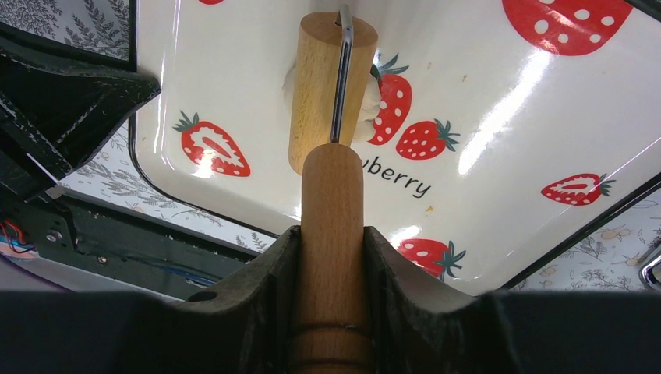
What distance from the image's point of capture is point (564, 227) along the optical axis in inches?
10.70

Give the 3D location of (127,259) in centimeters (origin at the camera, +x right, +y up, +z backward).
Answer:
(-23.9, -7.9, -38.7)

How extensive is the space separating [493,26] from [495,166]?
0.321ft

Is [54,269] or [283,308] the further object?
[54,269]

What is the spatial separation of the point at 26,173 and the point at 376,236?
0.18 meters

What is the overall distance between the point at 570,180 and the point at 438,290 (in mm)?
223

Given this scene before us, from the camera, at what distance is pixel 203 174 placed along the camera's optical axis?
0.947ft

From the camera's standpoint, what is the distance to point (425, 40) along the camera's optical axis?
0.646 feet

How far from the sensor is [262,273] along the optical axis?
9.0 cm

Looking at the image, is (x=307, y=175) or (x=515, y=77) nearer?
(x=307, y=175)

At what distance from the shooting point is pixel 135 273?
0.40 m

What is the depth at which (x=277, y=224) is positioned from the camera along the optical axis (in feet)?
1.04

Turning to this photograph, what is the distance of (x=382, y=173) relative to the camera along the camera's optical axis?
26.3 cm

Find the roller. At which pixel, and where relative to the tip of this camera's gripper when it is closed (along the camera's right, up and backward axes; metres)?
(326,86), offset (-0.003, 0.071, -0.021)

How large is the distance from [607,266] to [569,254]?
0.04 meters

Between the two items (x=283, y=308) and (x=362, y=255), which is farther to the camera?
(x=362, y=255)

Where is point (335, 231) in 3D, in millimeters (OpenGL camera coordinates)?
(1, -15, -127)

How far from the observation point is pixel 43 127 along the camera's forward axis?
17.4cm
